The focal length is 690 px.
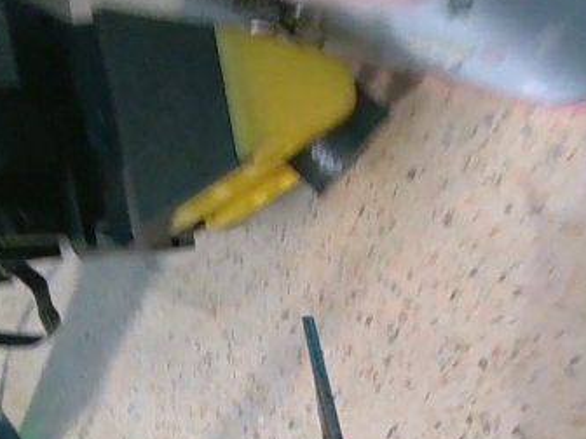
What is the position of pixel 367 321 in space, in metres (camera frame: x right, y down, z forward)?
(0.023, 0.031, 0.207)

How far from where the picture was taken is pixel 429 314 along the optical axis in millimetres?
186

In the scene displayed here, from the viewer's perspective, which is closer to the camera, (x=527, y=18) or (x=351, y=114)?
(x=527, y=18)

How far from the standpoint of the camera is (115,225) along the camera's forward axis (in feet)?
0.63

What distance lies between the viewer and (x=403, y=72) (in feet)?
0.74

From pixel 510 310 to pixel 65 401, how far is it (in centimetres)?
32.2

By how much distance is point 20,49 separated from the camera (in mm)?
182

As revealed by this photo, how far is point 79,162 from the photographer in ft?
0.64

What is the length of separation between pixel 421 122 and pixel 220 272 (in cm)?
11.9

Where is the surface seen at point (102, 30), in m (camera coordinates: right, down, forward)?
(-0.049, -0.048, 0.187)

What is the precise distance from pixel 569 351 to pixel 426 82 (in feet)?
0.33

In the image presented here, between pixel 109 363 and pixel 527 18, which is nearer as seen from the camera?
pixel 527 18

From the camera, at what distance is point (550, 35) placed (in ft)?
0.47

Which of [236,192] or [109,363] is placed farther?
[109,363]

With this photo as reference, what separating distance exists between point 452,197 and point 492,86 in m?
0.03

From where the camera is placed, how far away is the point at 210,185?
18.0 centimetres

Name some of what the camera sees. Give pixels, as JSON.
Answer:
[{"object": "key", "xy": [327, 401]}]

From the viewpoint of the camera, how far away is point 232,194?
0.19 metres
